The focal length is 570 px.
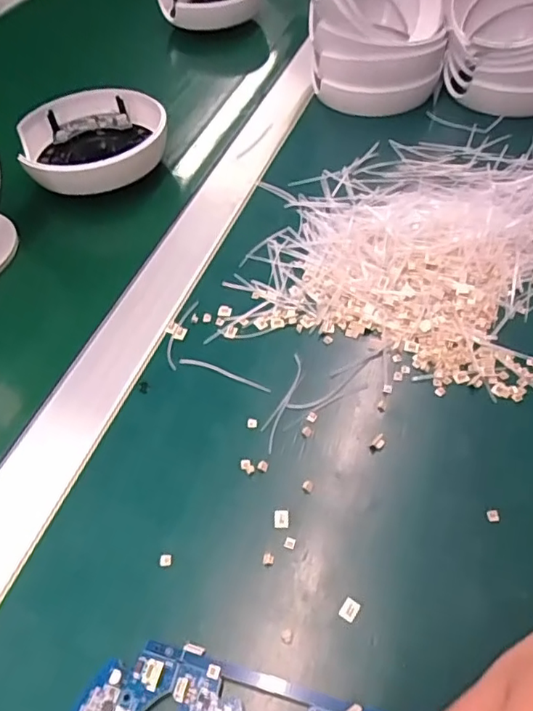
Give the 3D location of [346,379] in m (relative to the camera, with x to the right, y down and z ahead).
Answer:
(0.044, 0.013, 0.315)

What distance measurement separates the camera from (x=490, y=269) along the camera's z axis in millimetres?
351

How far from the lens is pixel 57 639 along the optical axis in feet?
0.797

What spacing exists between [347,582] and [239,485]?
2.61 inches

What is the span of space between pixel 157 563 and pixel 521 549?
0.160 meters

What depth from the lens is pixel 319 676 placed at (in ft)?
0.739

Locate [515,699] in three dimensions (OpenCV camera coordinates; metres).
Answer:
(0.076, 0.104, 0.177)

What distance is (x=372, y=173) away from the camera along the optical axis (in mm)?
430

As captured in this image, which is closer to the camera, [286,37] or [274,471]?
[274,471]

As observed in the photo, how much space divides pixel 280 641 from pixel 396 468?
0.308 ft

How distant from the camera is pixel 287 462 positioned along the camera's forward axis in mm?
284

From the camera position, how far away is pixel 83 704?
0.726ft

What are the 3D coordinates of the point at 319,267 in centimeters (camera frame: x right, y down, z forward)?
(3.4, -5.7, 36.3)

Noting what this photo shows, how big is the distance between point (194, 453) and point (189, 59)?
0.521m

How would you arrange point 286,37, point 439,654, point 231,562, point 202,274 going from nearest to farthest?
point 439,654, point 231,562, point 202,274, point 286,37

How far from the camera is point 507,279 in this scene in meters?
0.347

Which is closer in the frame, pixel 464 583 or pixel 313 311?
pixel 464 583

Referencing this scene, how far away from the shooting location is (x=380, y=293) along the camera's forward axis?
341 mm

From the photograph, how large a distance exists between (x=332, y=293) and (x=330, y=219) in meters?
0.073

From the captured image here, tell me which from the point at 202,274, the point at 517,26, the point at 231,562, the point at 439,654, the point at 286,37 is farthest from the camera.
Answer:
the point at 286,37

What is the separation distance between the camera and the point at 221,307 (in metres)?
0.348

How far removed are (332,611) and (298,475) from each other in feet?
0.206

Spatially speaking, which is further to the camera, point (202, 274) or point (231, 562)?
point (202, 274)
